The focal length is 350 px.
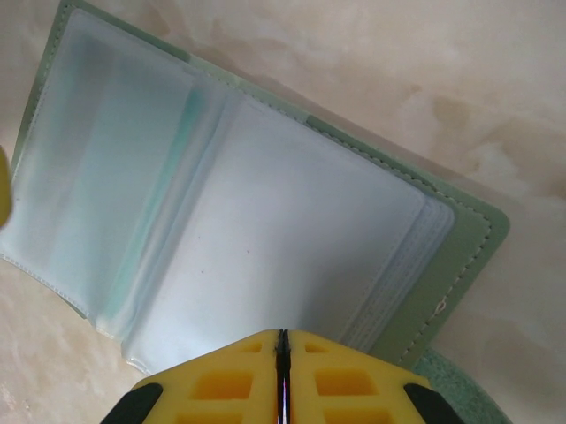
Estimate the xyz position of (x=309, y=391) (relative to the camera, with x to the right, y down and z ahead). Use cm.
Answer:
(0.5, 3.1, 6.2)

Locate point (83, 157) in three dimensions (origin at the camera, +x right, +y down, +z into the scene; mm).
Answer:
(-72, -21, 124)

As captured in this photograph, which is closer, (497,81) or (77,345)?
(497,81)

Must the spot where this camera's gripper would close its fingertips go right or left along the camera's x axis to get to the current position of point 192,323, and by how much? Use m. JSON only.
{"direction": "left", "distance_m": 0.031}

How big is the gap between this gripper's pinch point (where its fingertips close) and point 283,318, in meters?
0.011

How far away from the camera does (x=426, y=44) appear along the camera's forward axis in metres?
0.088

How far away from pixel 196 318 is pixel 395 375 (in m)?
0.069

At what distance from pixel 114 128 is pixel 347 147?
0.260 ft

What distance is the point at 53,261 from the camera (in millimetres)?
136

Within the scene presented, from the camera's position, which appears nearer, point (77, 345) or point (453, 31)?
point (453, 31)

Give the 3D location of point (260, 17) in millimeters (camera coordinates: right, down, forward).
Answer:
(-7, -59, 102)

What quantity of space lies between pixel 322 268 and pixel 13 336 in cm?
14.8

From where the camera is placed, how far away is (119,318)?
0.127 metres

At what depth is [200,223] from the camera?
10.9 centimetres

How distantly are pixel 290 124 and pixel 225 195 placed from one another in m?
0.029

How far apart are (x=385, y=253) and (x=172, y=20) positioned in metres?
0.098

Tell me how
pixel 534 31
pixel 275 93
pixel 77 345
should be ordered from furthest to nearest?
pixel 77 345 → pixel 275 93 → pixel 534 31

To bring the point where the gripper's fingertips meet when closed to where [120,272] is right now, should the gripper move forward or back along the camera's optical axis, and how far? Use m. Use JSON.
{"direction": "forward", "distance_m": 0.030}

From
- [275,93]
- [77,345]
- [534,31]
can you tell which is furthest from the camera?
[77,345]

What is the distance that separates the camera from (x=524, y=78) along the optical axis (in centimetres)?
8.2

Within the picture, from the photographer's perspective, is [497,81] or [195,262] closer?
[497,81]

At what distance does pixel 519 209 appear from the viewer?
0.085 m

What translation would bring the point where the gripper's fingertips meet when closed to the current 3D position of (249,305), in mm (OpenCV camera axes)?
(-11, -8, 13)

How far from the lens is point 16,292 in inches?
5.93

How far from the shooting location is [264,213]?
102 mm

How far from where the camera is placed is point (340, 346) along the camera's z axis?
7.9 centimetres
